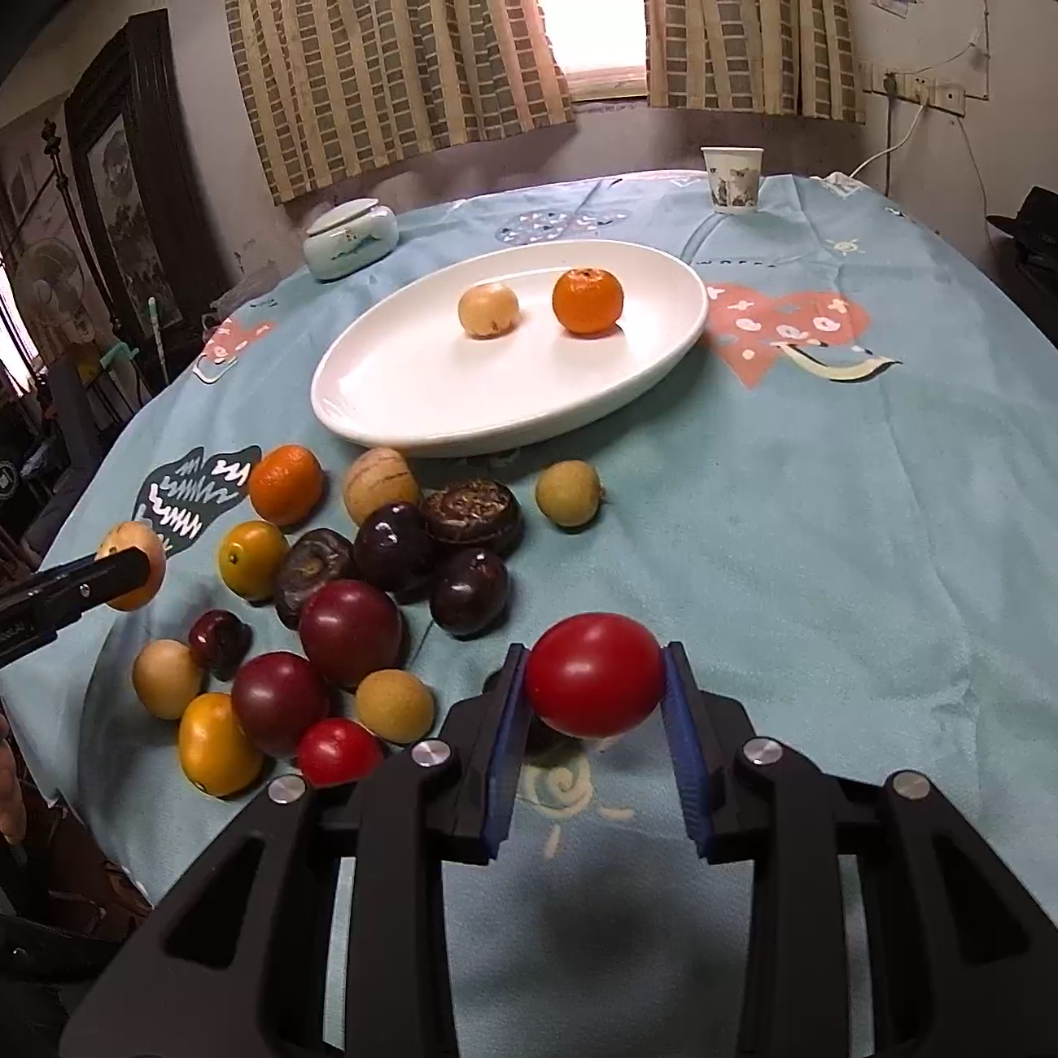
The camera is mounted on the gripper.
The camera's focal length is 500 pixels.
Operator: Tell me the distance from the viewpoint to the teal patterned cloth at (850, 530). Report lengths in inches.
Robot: Maybe 7.4 inches.
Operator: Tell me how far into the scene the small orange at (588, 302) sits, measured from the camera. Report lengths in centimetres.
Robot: Depth: 28.2 centimetres.
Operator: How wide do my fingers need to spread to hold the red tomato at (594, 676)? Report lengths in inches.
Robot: Somewhere near 1.2 inches.
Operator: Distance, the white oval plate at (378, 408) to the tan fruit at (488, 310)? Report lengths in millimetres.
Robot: approx 98 millimetres
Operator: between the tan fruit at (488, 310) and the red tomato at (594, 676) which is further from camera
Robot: The tan fruit sits farther back.
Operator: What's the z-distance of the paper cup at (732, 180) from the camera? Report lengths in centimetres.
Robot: That's 44.8 centimetres.
